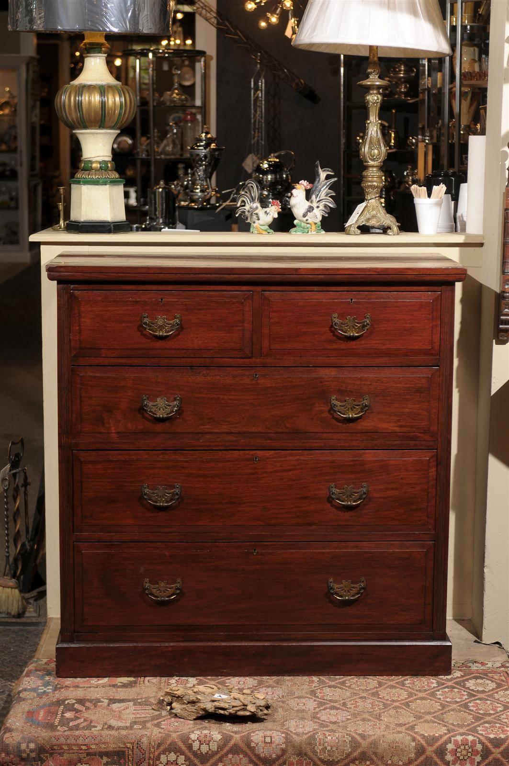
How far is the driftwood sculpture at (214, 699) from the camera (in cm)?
239.6
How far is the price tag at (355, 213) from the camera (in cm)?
283.4
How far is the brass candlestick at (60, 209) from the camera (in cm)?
289.8
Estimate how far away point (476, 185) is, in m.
2.773
